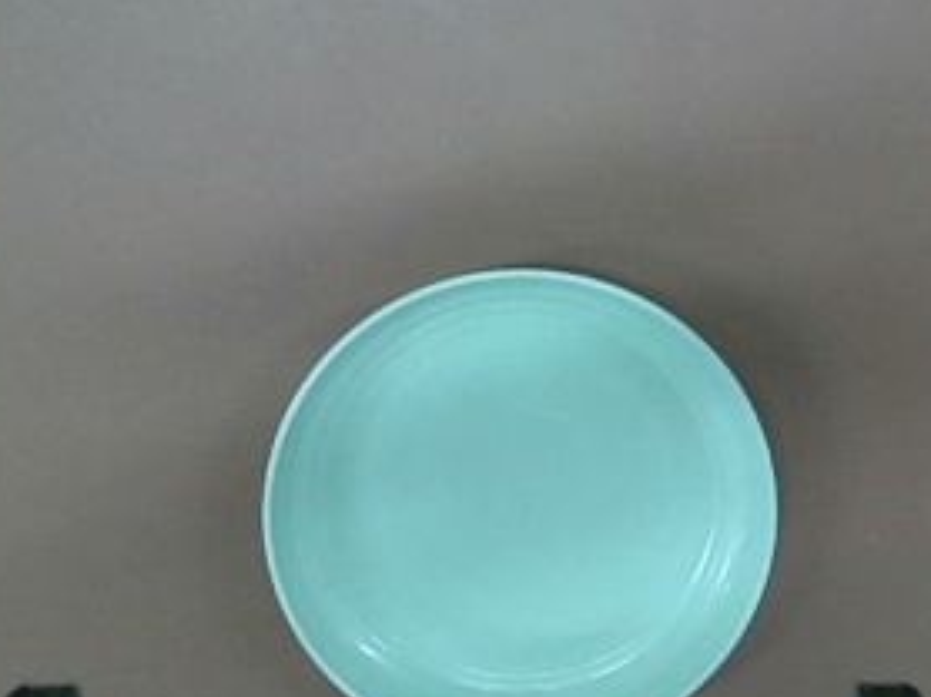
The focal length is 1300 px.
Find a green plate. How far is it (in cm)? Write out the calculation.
Location: (517, 517)
Edges: (266, 512), (775, 512)
Apparent size = 775 - 266 = 509 px
True size ≈ 19.7 cm
Depth = focal length · true size / apparent size = 1300 · 19.7 / 509 = 50.3 cm
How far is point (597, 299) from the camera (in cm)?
49.9
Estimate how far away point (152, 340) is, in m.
0.511
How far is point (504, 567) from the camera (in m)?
0.526
